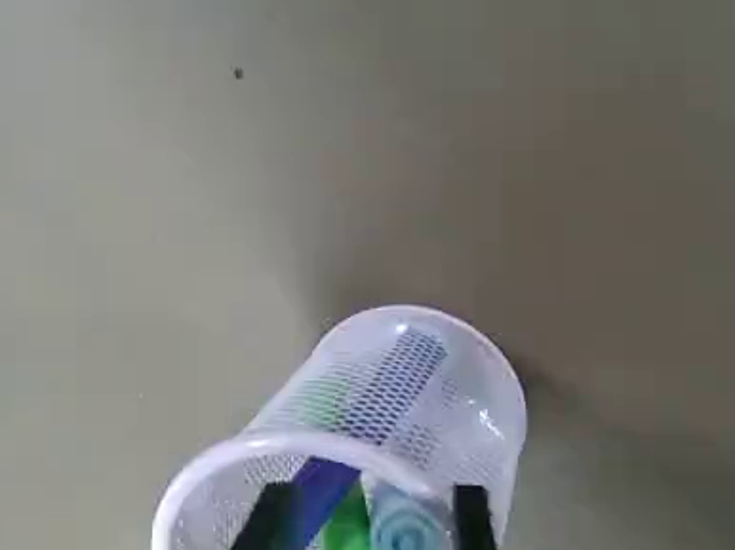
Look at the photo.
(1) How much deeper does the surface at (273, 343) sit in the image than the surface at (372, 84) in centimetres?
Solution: 4 cm
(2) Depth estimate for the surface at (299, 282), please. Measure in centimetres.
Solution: 26 cm
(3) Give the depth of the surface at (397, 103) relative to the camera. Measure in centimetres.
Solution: 23 cm
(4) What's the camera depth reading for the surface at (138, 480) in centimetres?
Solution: 31 cm
